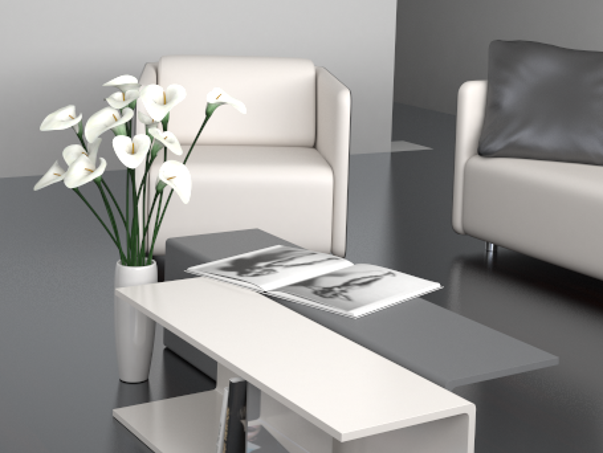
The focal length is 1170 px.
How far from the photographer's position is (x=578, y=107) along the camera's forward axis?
4.40m

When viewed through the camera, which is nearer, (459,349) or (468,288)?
(459,349)

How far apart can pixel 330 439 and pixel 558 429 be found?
2.24ft

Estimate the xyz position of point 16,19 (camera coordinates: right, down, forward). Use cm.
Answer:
(-138, -100, 559)

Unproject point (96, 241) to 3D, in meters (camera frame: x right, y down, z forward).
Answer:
(-0.79, 0.05, 4.56)

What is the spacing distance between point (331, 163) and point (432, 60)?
4.75 m

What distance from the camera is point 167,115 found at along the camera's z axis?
113 inches

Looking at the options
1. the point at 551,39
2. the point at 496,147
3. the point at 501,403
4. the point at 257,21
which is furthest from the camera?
the point at 551,39

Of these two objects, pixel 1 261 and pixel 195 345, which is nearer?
pixel 195 345

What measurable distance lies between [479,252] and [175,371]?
5.68 ft

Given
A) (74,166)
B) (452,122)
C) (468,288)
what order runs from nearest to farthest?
(74,166)
(468,288)
(452,122)

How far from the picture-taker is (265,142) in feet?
15.2

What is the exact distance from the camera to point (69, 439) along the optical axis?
2.78m

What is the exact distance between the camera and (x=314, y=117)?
4663 mm

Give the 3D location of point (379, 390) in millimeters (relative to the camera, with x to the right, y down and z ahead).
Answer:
(147, 302, 2245)

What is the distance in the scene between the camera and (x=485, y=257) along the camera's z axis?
14.8 ft

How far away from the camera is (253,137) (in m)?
4.63

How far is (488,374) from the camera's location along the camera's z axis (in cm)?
236

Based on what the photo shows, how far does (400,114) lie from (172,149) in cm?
580

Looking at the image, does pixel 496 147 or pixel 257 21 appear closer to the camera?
pixel 496 147

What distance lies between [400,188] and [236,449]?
3.46 meters

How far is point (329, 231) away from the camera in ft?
13.7

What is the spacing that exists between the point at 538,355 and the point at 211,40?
400 centimetres
